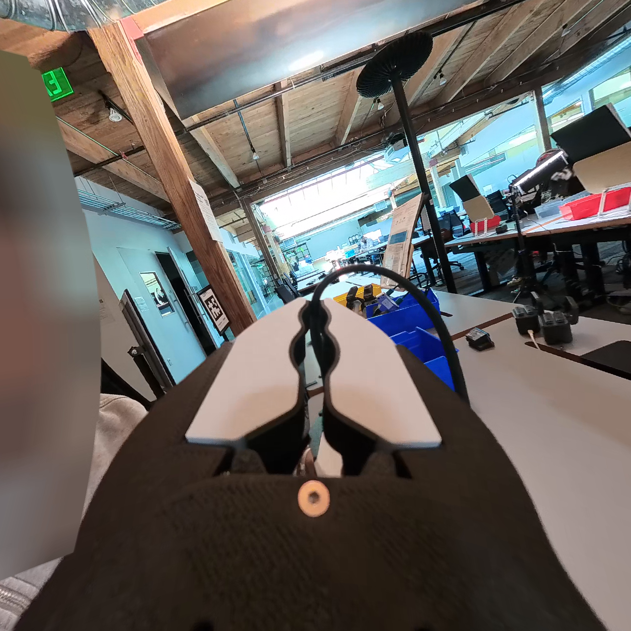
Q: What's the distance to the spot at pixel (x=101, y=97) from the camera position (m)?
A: 2.74
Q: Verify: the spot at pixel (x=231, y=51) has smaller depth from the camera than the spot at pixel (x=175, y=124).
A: Yep.
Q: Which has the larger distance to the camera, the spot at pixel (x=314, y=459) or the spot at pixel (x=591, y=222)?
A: spot at pixel (x=591, y=222)
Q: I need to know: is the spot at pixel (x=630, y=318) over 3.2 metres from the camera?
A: Nope.
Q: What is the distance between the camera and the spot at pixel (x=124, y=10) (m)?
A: 1.37
